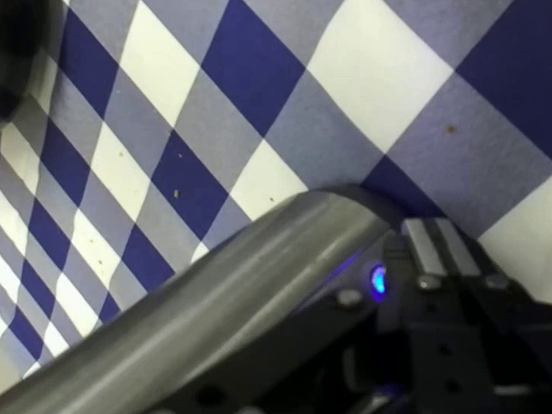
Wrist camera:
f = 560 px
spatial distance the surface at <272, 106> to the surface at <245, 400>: 164 millimetres.
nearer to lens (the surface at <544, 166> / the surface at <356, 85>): The surface at <544, 166>.
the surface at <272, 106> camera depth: 237 millimetres.
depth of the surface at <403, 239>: 162 millimetres.
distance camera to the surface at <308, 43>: 213 millimetres.
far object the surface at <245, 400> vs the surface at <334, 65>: The surface at <334, 65>.
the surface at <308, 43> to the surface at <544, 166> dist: 98 millimetres.
